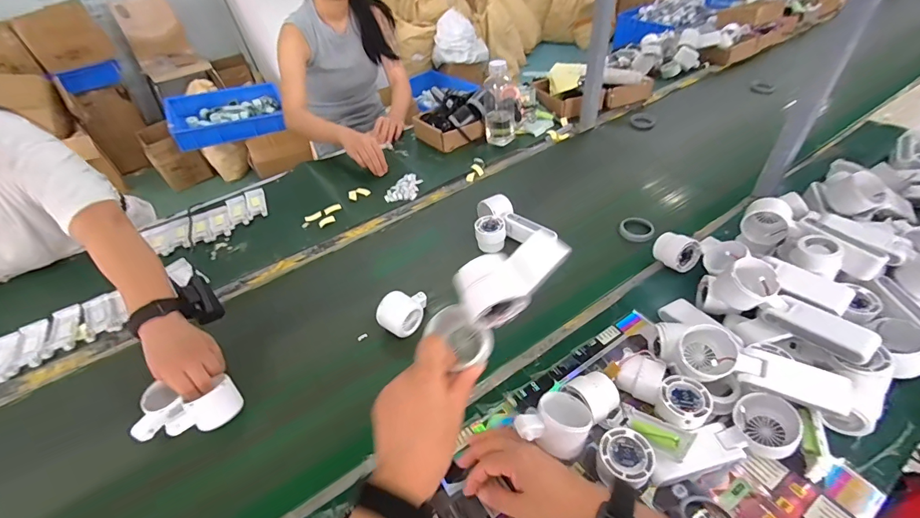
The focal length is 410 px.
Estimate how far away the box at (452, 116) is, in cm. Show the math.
Opposite edges: (413, 119), (485, 118)
Actual span ≈ 18.0 cm
Apparent span = sqrt((485 - 413)^2 + (119 - 118)^2) = 72 px
Distance from the camera = focal length * actual span / apparent span = 410 * 18.0 / 72 = 102.5 cm
